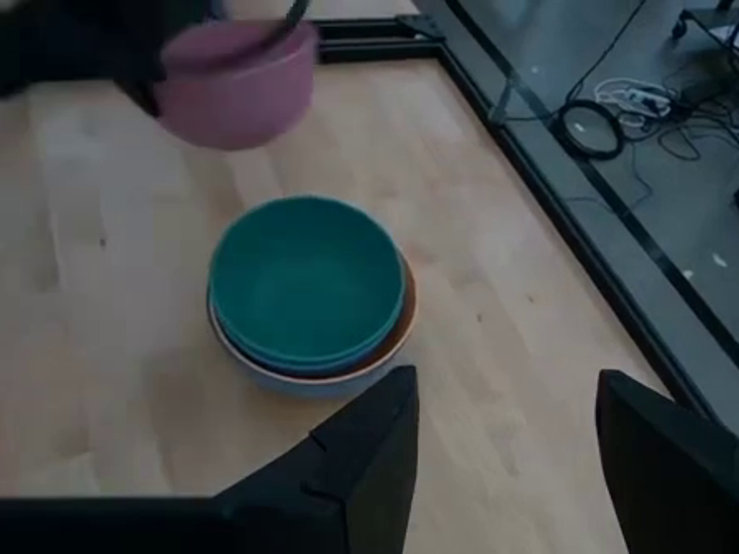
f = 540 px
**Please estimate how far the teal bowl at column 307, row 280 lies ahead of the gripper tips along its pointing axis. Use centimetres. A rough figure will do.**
That'd be 35 centimetres.

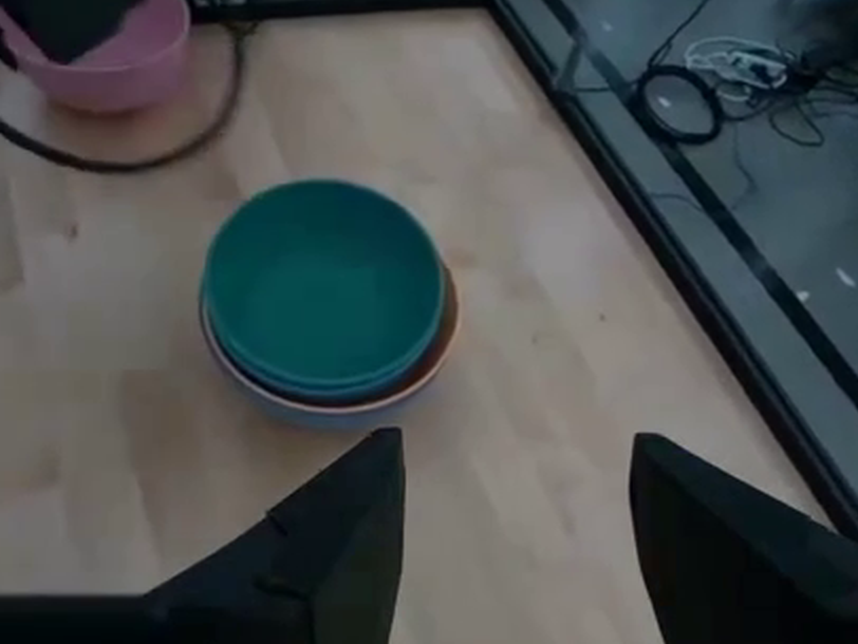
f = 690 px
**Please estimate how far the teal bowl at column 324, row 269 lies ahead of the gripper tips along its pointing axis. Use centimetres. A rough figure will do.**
That'd be 37 centimetres.

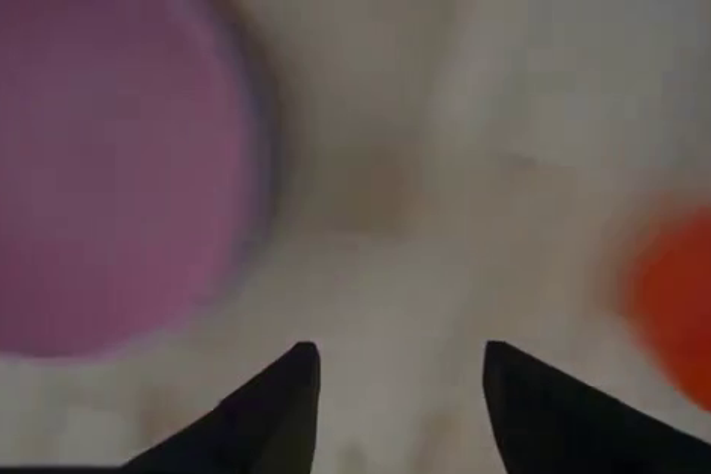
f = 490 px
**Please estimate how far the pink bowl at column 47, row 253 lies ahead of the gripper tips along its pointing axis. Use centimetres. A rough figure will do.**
That'd be 10 centimetres.

